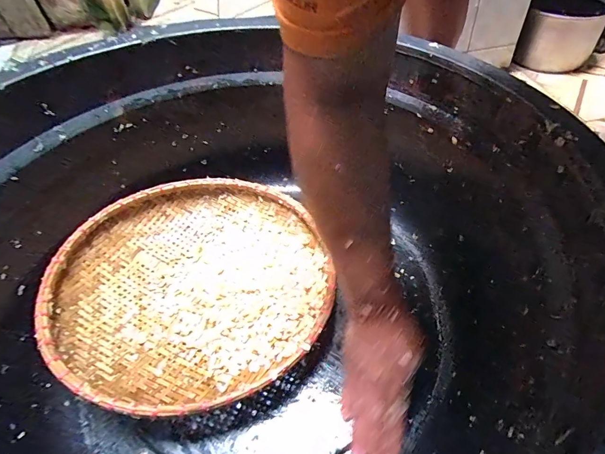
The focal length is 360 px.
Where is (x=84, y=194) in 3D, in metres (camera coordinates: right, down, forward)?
(-0.293, -0.044, 0.517)

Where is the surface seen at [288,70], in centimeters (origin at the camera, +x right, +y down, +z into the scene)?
(-1.0, -12.4, 28.6)

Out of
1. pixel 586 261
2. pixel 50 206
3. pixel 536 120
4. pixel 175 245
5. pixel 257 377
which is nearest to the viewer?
pixel 586 261

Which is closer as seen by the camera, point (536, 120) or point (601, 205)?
point (601, 205)

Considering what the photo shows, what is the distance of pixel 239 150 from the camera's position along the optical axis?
2.102 ft

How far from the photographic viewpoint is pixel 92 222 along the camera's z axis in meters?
0.536

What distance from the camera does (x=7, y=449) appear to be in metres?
0.352

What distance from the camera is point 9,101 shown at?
1.410 feet

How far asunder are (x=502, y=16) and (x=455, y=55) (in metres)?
0.540

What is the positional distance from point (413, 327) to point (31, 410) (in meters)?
0.410

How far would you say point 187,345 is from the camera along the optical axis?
48.1 centimetres

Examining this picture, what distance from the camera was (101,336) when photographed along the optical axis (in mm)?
474

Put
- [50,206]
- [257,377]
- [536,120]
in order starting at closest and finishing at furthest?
1. [536,120]
2. [257,377]
3. [50,206]

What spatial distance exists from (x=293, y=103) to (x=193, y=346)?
34.1 centimetres

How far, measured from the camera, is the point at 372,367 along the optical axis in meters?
0.371

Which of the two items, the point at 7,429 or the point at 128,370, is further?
the point at 128,370

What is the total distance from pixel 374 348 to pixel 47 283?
15.57 inches

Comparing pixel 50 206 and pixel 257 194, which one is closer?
pixel 50 206

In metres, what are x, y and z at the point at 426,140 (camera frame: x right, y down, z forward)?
(0.180, -0.125, 0.500)

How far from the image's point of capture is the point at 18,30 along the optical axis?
0.999m

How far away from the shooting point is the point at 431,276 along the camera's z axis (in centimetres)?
52.9

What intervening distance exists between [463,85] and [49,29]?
112.4 centimetres

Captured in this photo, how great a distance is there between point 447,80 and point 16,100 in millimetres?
510
